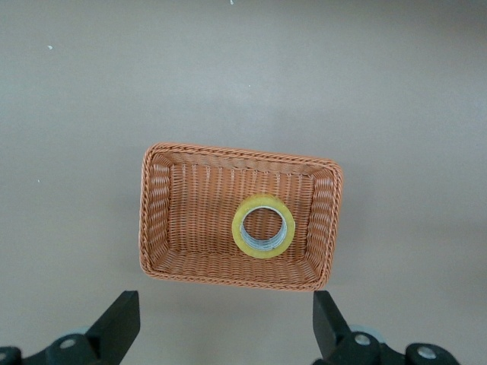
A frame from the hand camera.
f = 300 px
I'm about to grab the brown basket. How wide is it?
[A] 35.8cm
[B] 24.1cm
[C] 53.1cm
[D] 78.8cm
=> B
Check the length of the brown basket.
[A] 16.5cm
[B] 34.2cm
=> B
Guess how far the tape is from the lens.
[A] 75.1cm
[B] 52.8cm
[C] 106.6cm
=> B
